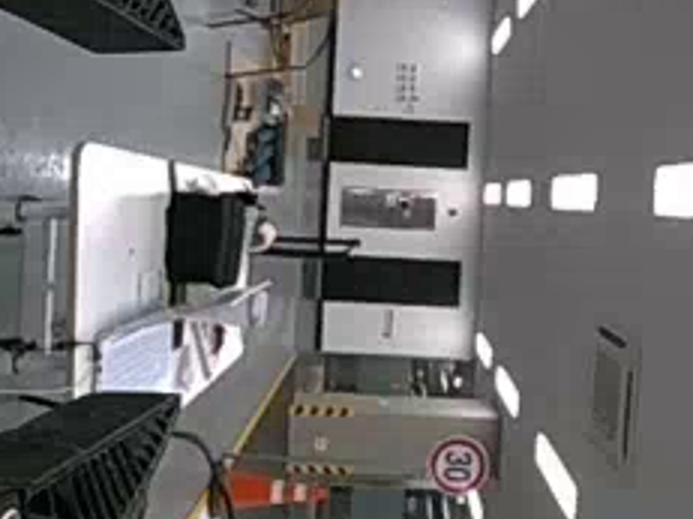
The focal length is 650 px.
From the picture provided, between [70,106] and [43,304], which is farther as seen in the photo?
[70,106]

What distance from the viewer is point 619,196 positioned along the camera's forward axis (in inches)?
165.63

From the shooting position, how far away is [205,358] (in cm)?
181.4

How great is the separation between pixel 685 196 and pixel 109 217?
2.95 meters

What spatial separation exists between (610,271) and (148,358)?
3.69 metres

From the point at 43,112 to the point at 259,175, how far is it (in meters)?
3.34

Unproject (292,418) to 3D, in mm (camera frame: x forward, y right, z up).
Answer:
(8194, -637, -1942)

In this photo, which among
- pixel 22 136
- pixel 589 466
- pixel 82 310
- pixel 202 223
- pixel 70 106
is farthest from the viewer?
pixel 589 466

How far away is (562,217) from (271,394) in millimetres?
3826

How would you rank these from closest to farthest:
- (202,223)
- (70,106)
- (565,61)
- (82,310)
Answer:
(82,310), (202,223), (70,106), (565,61)

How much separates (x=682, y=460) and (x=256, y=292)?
2.61 meters

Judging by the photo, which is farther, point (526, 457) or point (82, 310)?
point (526, 457)

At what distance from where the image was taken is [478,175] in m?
9.91

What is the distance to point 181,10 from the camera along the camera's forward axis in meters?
3.51

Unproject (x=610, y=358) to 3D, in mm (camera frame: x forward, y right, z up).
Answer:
(4246, 1777, -668)

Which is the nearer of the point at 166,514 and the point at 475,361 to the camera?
the point at 166,514

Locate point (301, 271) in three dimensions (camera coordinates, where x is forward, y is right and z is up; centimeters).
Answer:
(979.2, -64.1, -16.6)

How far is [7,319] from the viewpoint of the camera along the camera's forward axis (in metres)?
2.17

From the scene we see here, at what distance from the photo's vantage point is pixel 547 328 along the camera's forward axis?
5.99 metres

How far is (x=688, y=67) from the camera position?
321.5 centimetres

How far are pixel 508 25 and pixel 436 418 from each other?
17.901ft

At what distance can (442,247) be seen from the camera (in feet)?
33.00

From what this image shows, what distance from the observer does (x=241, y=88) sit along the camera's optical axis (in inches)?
192.46
